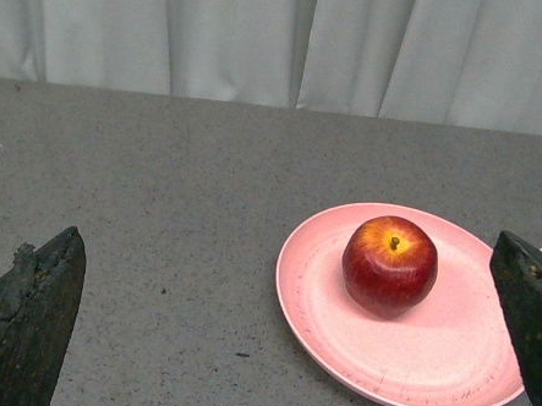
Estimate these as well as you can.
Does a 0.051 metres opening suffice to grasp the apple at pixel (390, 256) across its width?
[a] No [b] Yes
a
